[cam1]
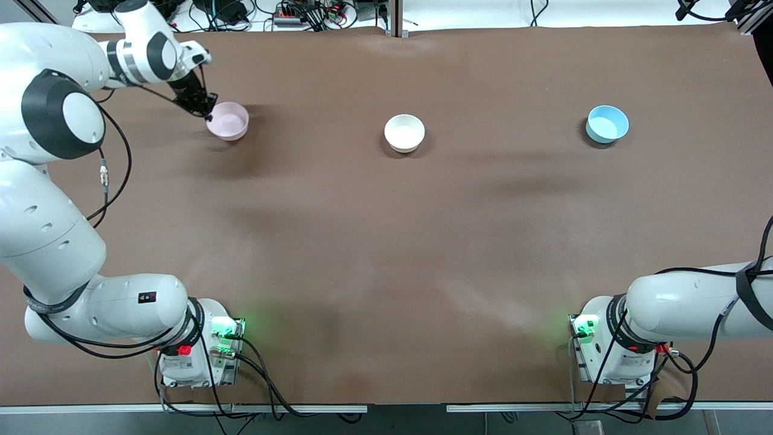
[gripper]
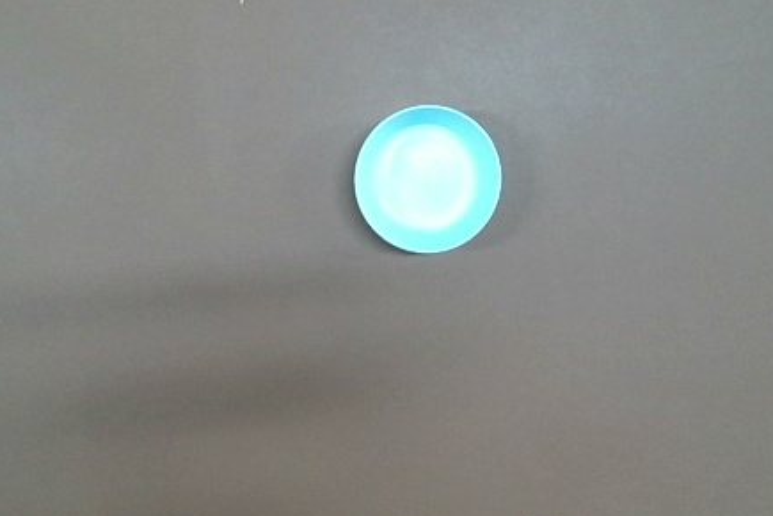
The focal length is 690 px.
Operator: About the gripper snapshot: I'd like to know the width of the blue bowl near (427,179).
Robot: Maybe 12.3 centimetres.
